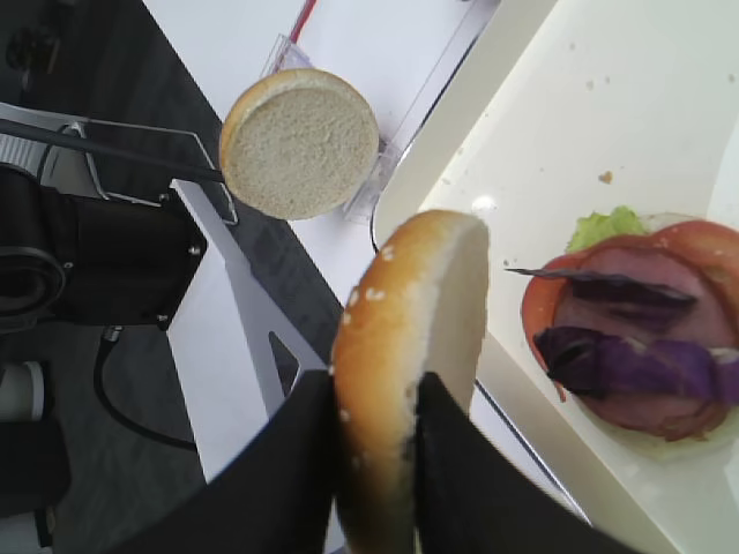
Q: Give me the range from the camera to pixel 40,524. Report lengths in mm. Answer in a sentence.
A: The camera is separated from pixel 40,524 by 2566 mm.
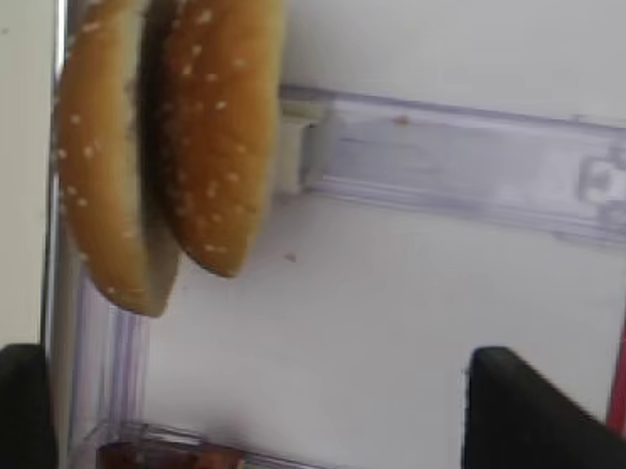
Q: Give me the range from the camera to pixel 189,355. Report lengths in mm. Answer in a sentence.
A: The camera is separated from pixel 189,355 by 286 mm.
